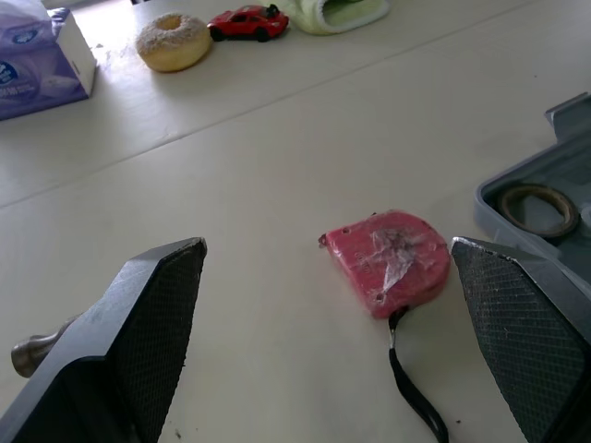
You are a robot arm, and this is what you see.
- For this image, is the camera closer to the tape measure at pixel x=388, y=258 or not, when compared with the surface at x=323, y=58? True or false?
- True
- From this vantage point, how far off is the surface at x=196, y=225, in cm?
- About 24.7 centimetres
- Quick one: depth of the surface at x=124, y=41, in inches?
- About 19.2 inches
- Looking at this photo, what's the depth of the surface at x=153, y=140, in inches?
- About 12.8 inches
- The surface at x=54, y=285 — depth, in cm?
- About 22.8 centimetres
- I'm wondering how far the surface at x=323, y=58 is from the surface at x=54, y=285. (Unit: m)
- About 0.319 metres
